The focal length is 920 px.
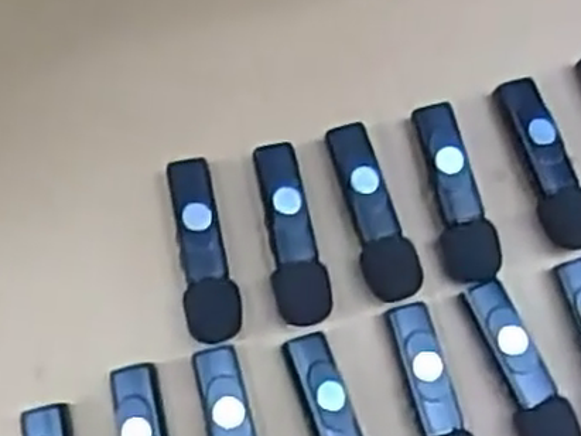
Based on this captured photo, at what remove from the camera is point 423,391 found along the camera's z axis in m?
0.310

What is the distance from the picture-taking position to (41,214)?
0.339 m

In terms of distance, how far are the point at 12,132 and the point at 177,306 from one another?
9.0 cm

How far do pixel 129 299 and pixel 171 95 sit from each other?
7.7cm

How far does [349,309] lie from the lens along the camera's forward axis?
33.4 centimetres

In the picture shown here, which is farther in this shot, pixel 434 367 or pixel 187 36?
pixel 187 36

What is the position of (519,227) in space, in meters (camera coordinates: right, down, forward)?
(0.085, 0.003, 0.339)

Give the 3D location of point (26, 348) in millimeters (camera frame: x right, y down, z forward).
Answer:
(-93, 46, 329)

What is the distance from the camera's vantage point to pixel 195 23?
1.147 feet

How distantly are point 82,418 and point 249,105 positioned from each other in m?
0.127

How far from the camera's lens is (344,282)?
33.6 cm

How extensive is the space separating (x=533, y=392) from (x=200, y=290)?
11.8 cm

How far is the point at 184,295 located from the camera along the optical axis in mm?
324

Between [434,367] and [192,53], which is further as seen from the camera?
[192,53]

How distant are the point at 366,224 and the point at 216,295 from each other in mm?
58

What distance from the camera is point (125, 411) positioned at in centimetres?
31.0

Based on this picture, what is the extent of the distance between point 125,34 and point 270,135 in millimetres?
67

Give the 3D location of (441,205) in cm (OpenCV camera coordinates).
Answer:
(5.5, -0.4, 33.2)

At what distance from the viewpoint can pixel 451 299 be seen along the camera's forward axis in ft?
1.092

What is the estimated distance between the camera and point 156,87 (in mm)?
345
